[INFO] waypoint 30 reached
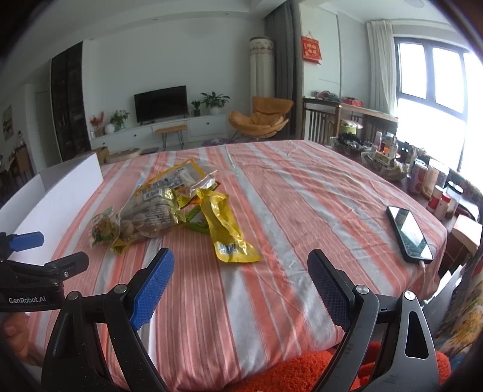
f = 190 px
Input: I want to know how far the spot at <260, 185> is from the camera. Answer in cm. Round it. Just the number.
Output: 43
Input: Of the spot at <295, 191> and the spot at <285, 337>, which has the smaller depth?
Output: spot at <285, 337>
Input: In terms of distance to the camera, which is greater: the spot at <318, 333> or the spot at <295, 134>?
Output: spot at <295, 134>
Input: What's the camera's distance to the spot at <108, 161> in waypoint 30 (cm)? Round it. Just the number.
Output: 229
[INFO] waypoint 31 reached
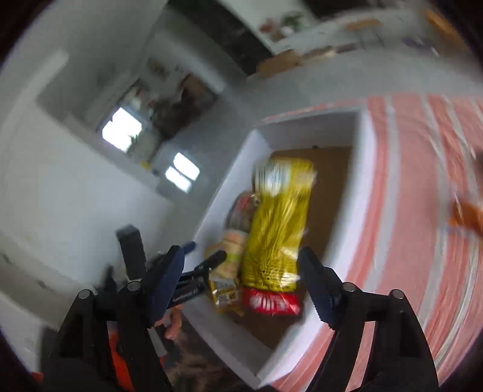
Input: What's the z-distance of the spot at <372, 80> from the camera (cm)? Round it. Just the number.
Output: 105
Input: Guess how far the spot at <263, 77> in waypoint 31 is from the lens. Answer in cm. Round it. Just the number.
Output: 249
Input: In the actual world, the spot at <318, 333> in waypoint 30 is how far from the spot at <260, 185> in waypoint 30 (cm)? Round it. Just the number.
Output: 33
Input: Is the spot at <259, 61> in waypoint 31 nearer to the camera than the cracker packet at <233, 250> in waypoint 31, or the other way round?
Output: cracker packet at <233, 250> in waypoint 31
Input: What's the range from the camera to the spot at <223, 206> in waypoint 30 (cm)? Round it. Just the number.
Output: 32
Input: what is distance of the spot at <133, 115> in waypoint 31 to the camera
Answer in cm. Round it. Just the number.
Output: 350
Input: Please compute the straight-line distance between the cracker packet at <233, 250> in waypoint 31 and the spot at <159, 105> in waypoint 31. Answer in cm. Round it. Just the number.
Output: 458
